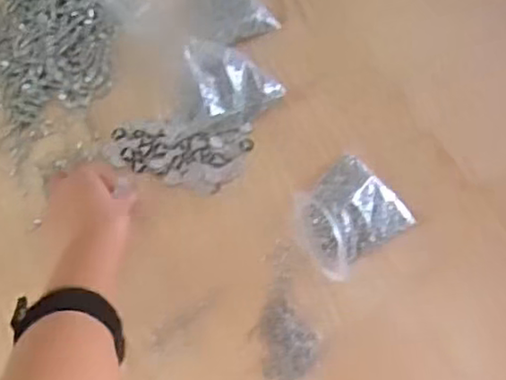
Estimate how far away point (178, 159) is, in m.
0.60
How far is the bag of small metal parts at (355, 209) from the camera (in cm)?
57.9
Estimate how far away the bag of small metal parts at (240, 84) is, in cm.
61.4
